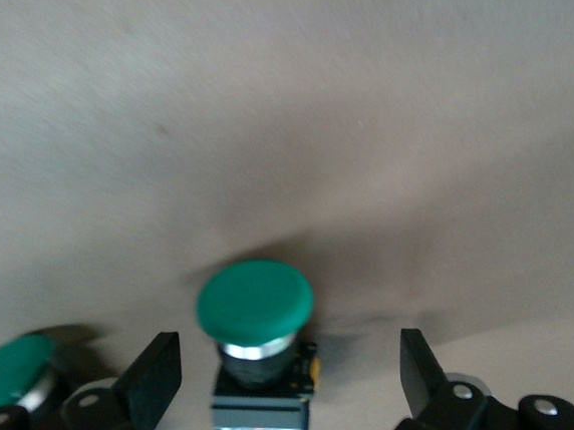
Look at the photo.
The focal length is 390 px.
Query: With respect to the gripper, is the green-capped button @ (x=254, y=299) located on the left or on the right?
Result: Left for the green-capped button @ (x=254, y=299).
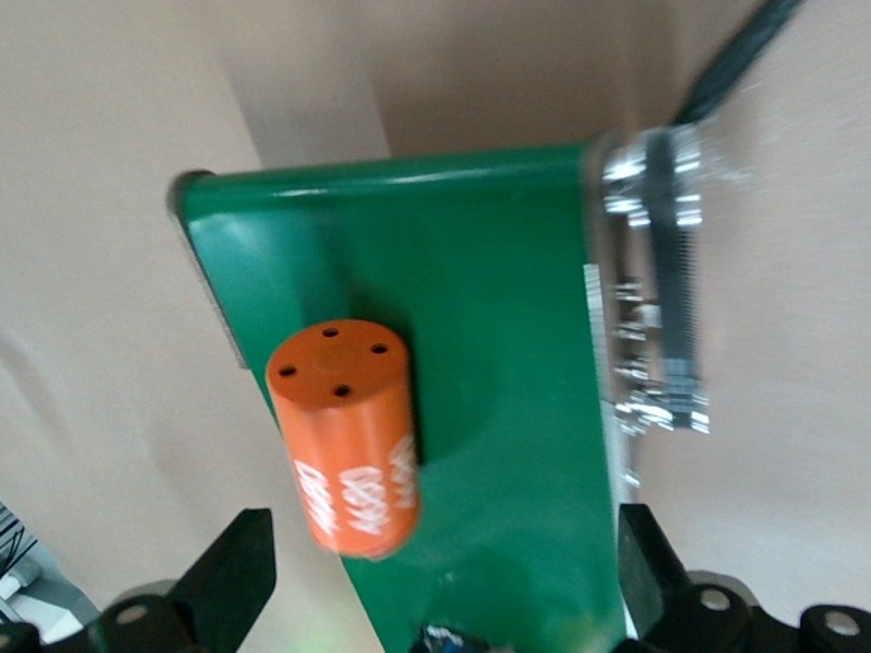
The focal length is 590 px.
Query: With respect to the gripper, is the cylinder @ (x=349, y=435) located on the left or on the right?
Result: Left for the cylinder @ (x=349, y=435).
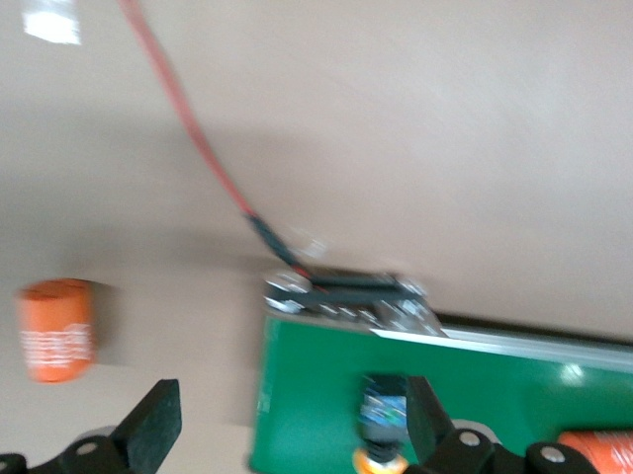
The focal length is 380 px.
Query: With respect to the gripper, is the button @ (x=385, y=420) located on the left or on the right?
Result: Right for the button @ (x=385, y=420).
